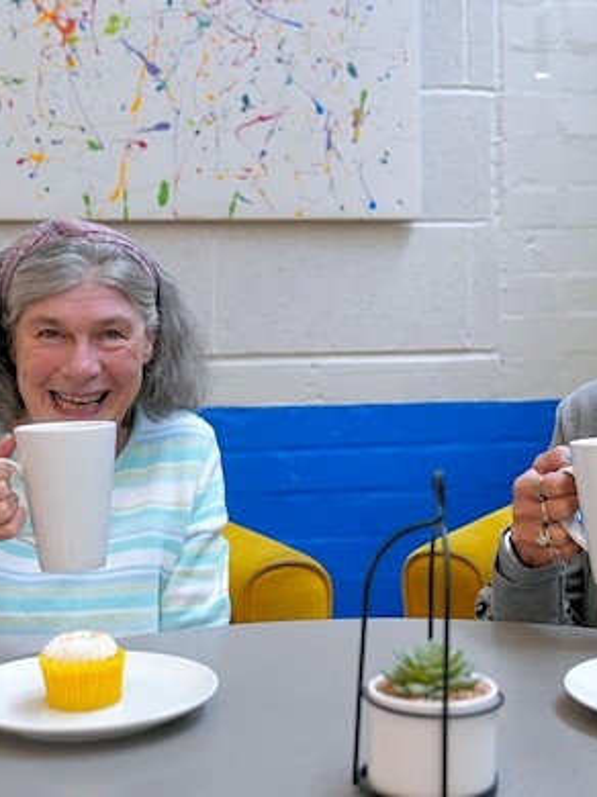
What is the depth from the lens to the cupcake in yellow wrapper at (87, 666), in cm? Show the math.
Edges: (39, 670), (124, 670)
True size across the view: about 6.9 cm
Apparent size = 124 - 39 = 85 px
Focal length: about 1420 px
Distance = focal length * true size / apparent size = 1420 * 6.9 / 85 = 115.3 cm
